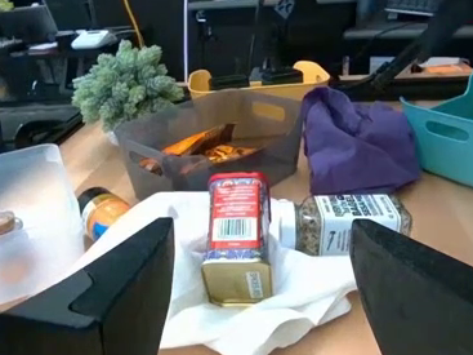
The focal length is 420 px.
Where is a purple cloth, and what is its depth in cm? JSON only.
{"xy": [353, 142], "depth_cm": 43.0}
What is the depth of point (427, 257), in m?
0.08
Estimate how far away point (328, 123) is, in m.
0.44
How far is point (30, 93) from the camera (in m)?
3.61
